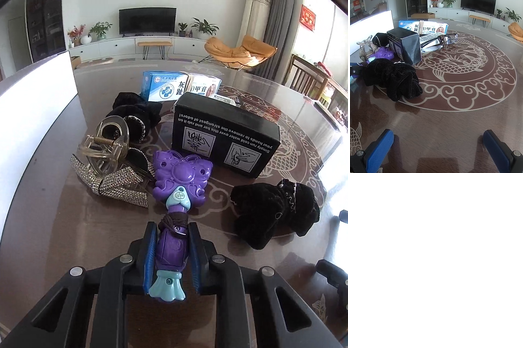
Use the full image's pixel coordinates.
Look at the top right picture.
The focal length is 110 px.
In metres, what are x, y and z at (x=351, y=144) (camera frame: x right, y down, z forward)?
(-0.116, 0.073, 0.092)

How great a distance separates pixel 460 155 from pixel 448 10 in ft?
10.132

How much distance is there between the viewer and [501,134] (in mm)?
104

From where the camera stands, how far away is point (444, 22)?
17.79 inches

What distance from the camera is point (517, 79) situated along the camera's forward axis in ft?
0.573

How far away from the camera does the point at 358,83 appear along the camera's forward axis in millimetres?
170

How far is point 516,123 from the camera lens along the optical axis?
112 mm

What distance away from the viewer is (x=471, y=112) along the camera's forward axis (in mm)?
127

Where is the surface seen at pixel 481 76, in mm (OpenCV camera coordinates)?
(79, -20, 175)

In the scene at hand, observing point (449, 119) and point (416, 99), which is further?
point (416, 99)

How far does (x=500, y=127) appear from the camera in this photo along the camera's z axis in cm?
11.1

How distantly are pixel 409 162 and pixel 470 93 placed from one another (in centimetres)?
12.1

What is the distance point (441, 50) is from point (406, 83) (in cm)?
14.8

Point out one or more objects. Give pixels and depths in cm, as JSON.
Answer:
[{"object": "purple toy", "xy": [382, 54], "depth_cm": 20.0}]

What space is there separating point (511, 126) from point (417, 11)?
3.668 metres

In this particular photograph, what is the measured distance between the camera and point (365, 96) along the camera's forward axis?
14.7 cm

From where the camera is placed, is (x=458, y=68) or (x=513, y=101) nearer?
(x=513, y=101)
